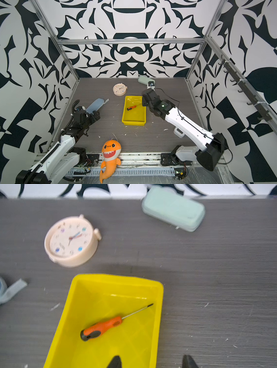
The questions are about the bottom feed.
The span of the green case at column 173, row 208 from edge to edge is 3 inches.
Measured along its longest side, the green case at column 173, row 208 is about 7 inches.
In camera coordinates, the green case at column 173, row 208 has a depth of 17 inches.
